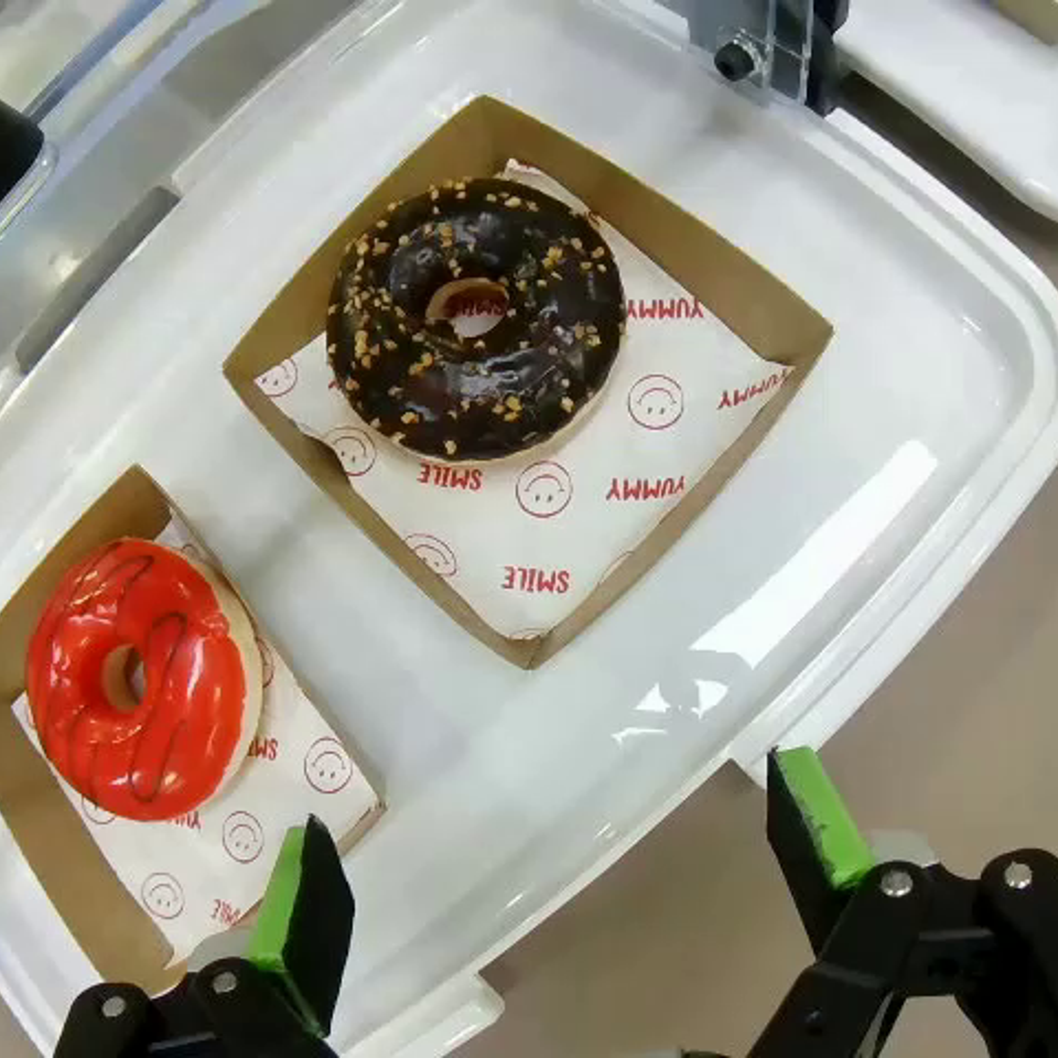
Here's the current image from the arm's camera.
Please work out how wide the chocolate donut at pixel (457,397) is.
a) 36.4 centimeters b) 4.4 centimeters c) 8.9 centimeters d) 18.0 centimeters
c
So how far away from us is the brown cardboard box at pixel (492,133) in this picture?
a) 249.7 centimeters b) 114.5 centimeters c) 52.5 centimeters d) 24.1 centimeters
d
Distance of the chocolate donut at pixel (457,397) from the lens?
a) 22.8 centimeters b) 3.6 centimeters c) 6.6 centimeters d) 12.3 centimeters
a
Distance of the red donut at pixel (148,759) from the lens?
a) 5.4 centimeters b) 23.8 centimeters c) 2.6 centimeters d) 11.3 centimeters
b
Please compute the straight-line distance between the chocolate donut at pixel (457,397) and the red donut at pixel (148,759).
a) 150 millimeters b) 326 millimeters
a
